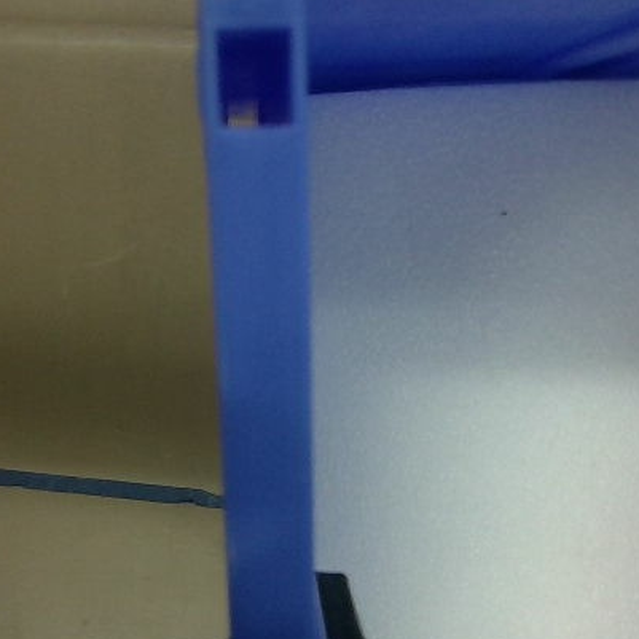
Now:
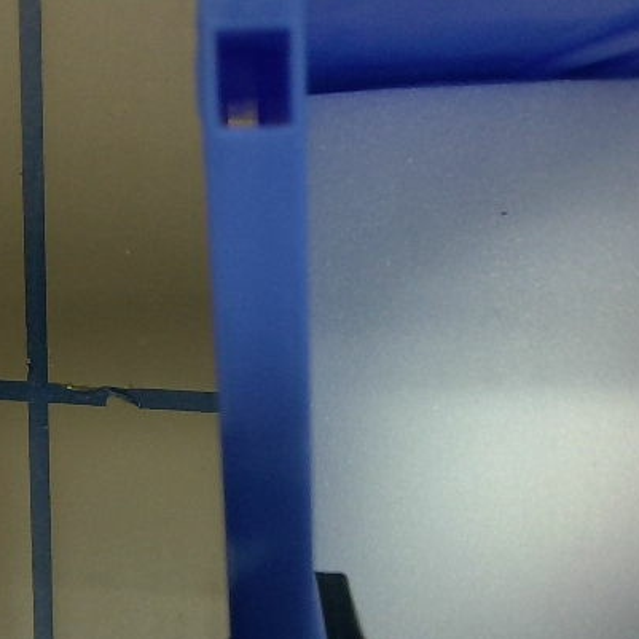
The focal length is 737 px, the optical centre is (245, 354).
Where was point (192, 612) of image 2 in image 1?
out of view
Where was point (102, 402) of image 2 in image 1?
out of view
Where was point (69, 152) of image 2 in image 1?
out of view
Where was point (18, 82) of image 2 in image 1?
out of view
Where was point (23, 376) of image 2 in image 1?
out of view
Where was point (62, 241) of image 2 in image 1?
out of view
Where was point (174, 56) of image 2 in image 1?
out of view
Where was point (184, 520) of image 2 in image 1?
out of view
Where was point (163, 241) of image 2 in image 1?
out of view
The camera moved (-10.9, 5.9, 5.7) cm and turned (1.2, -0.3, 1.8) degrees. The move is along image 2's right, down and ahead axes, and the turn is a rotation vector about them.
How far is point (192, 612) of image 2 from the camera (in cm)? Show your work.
In image 1: out of view, so can't triangulate
Estimated depth ≈ 37.2 cm
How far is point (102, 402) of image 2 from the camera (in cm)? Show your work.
In image 1: out of view, so can't triangulate
Estimated depth ≈ 35.9 cm
